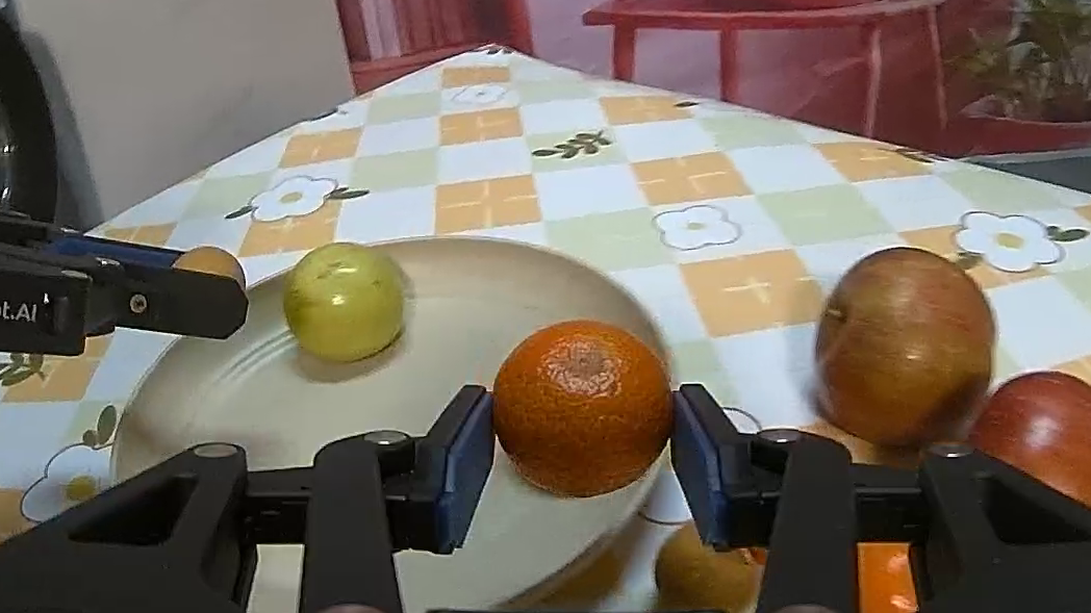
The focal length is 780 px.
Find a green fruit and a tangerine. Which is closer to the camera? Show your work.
Green fruit: at (341, 297), depth ≈ 28.0 cm
Tangerine: at (584, 405), depth ≈ 13.1 cm
Compare the depths: 13.1 < 28.0
Closer: tangerine
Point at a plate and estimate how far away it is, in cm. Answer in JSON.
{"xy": [480, 297], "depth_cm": 32.1}
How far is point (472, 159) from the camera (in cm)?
46.5
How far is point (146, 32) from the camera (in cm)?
111.0
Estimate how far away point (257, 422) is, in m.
0.27
